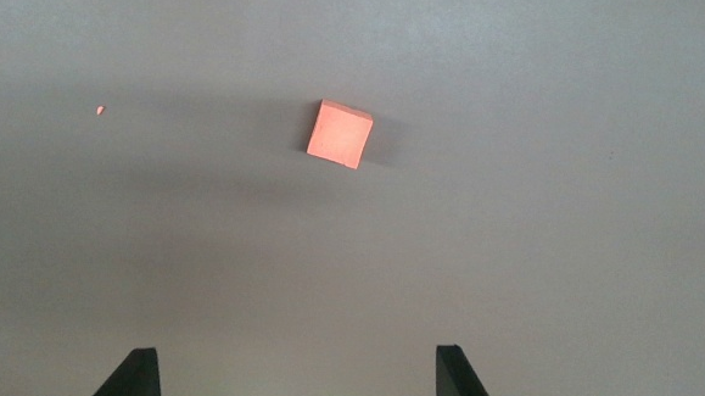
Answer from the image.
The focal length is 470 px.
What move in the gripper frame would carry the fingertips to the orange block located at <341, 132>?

0.028 meters to the right, then 0.073 meters up, then 0.391 meters forward.

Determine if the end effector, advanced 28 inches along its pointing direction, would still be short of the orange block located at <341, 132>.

No.

